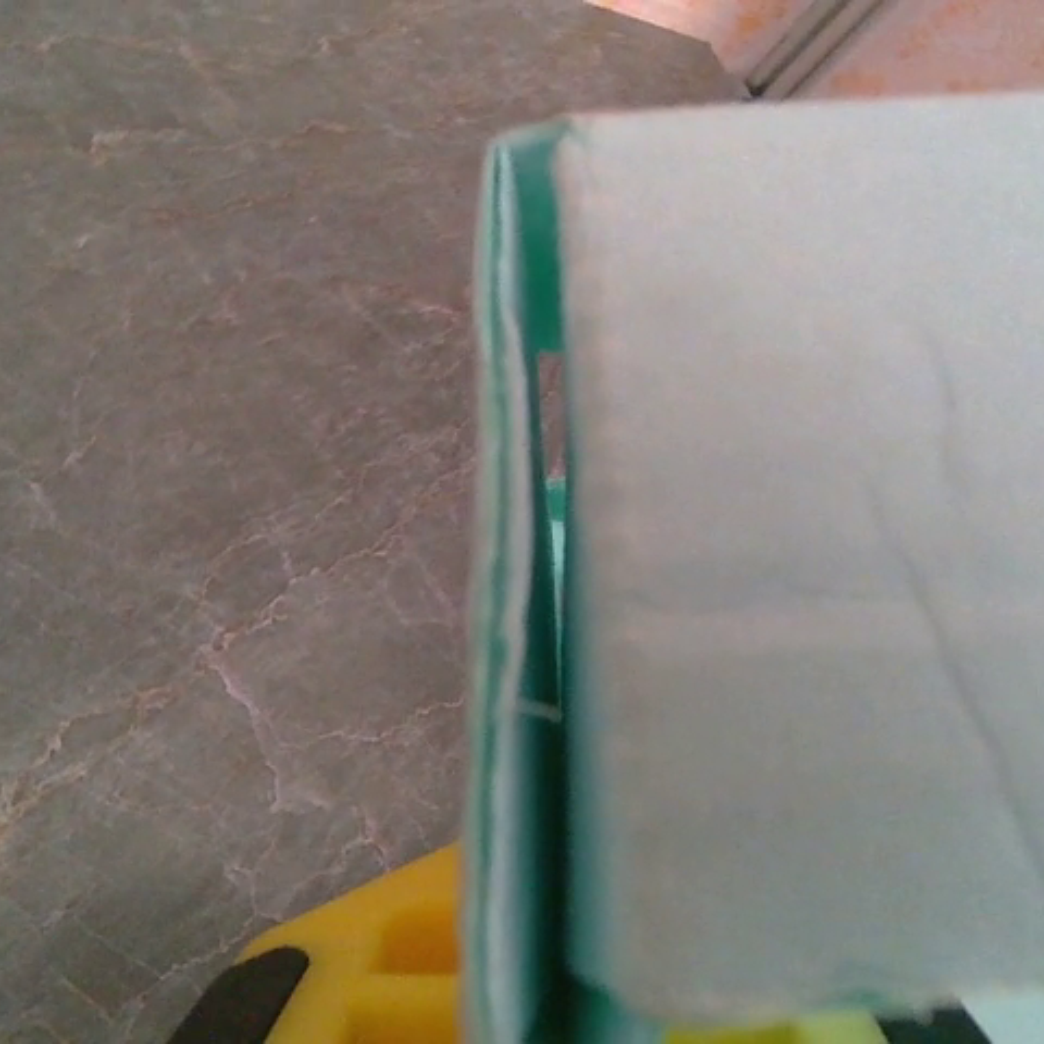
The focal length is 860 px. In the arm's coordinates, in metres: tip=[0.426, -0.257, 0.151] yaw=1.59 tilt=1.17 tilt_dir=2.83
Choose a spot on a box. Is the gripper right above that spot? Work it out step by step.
Box: at (901, 566)
Spot straight below the gripper: (574, 840)
Gap right in the picture ≈ -0.013 m (measured in the arm's xy plane; from this camera angle, the point appears right of the landing spot)
Gap up in the picture ≈ 0.004 m
Picture right, in the arm's axes = (cos(yaw), sin(yaw)) = (cos(1.59), sin(1.59)) = (-0.019, 1.000)
Picture up, in the arm's axes = (-sin(yaw), cos(yaw)) = (-1.000, -0.019)
Move = gap right × picture right + gap up × picture up = -0.013 × (-0.019, 1.000) + 0.004 × (-1.000, -0.019) = (-0.004, -0.013) m
Goal = tip + move = (0.426, -0.257) + (-0.004, -0.013) = (0.422, -0.270) m
Distance to move = √((-0.004)² + (-0.013)²) = 0.014 m
Lined up (within 0.02 m)? 0.014 < 0.02, so yes
